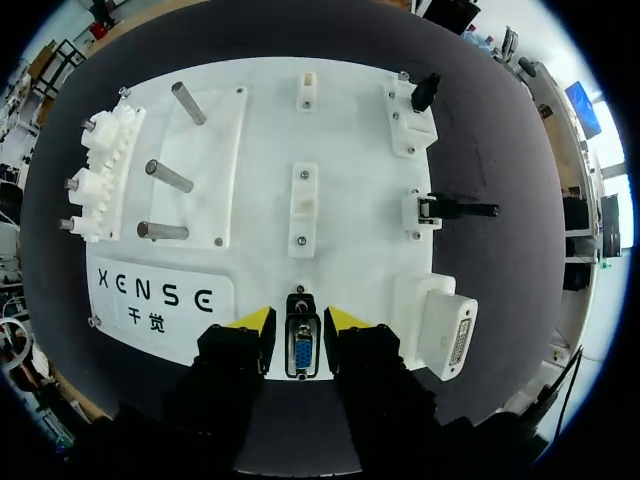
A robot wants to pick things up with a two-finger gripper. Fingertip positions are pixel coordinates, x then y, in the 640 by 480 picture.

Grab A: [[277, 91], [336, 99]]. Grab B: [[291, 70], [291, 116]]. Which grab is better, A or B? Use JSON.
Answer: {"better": "A", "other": "slips"}

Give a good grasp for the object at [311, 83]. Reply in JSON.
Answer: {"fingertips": [[282, 90], [330, 93]]}

